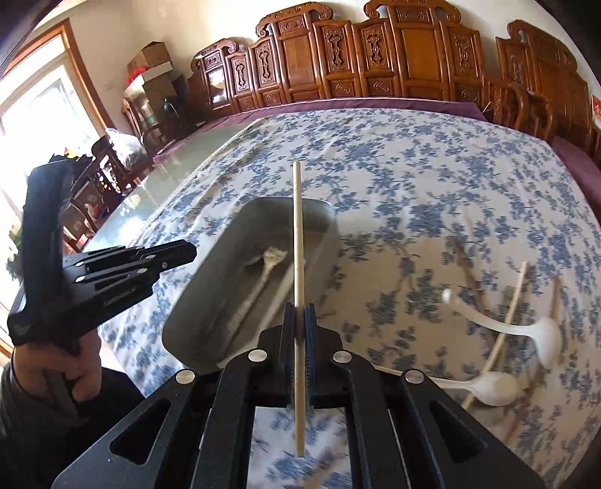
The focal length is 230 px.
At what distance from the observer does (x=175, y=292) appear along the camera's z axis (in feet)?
0.958

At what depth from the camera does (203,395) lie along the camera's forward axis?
65mm

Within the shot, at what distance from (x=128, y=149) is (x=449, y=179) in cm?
208.8

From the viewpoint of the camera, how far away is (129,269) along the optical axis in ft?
0.426

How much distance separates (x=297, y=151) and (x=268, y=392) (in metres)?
0.473

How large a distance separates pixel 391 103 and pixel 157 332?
119.4cm

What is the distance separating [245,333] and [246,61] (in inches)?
66.42

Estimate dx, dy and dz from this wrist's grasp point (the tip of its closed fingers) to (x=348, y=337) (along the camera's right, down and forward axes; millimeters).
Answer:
(44, 41, 71)

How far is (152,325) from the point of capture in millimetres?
266

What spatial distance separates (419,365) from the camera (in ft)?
0.537

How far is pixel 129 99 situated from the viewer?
3.881 feet

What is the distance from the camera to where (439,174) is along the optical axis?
0.989ft

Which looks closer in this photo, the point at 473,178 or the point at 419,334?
the point at 419,334

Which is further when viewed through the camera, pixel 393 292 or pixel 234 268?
pixel 234 268

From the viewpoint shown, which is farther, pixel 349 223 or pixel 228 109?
pixel 228 109

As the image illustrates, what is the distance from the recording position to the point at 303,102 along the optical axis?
114.5 cm

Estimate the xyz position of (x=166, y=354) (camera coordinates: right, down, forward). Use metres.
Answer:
(-0.162, 0.124, 0.232)

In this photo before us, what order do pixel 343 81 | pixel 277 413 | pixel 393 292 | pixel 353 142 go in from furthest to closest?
pixel 343 81
pixel 353 142
pixel 393 292
pixel 277 413

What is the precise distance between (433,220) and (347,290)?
0.147m

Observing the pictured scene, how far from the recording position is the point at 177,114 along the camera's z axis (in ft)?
4.543

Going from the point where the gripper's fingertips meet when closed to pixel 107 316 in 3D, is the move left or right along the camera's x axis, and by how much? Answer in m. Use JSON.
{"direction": "left", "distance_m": 0.115}

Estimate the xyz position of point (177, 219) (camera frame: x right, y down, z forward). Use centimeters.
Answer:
(-24.3, -6.8, 41.5)

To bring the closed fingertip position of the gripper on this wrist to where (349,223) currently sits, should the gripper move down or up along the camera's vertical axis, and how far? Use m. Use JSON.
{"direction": "up", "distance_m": 0.075}

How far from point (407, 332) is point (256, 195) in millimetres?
318

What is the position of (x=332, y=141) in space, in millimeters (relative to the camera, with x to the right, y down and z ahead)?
(72, -242, 454)

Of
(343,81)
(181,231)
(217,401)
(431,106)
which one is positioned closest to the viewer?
(217,401)

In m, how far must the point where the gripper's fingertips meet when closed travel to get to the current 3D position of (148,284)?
0.103
